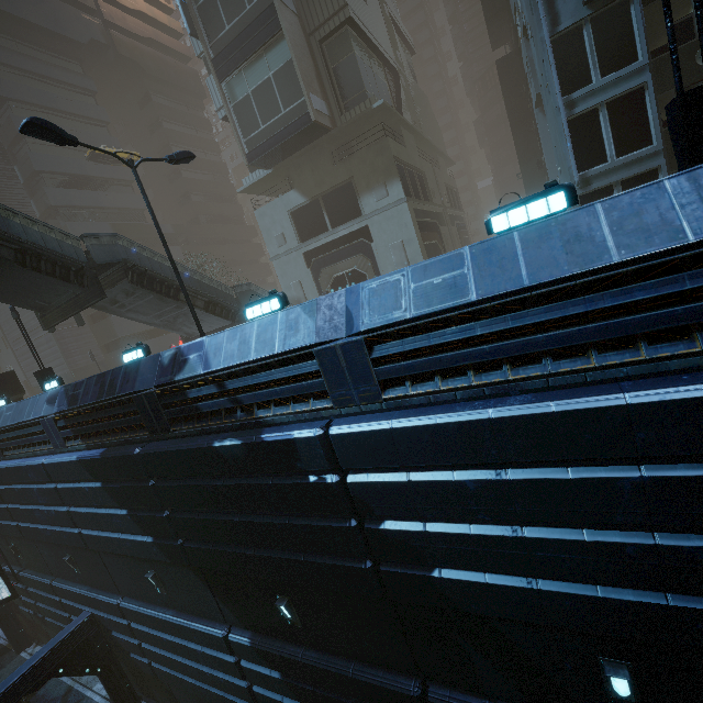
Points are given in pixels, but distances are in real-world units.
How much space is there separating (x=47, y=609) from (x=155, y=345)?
22.4m

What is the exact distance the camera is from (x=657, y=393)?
12.8 ft

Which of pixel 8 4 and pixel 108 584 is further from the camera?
pixel 8 4

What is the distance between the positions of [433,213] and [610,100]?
1625cm

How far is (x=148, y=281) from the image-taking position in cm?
1548

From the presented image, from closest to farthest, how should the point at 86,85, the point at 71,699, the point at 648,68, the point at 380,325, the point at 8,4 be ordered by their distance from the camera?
1. the point at 380,325
2. the point at 648,68
3. the point at 71,699
4. the point at 8,4
5. the point at 86,85

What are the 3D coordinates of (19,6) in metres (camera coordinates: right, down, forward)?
(-28.96, -30.11, 30.64)

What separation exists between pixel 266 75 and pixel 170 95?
108 ft

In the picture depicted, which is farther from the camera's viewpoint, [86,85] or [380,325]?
[86,85]

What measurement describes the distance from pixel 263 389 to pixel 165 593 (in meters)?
9.32

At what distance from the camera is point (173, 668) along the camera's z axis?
1262 cm

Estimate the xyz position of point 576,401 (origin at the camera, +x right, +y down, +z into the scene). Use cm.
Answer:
(273, 61, 428)

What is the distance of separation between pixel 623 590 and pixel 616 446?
87.6 inches

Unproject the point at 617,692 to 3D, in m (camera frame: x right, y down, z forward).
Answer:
(4.03, 5.15, 5.31)

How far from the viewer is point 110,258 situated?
1417cm

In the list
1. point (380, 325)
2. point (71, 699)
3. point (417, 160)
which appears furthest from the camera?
point (417, 160)

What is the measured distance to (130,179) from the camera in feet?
122

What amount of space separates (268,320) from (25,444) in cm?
1385

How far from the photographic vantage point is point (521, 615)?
5488 mm

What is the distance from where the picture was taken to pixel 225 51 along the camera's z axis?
73.3 ft

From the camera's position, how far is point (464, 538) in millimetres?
5516

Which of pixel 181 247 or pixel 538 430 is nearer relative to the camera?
pixel 538 430

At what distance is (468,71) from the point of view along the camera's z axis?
197 feet
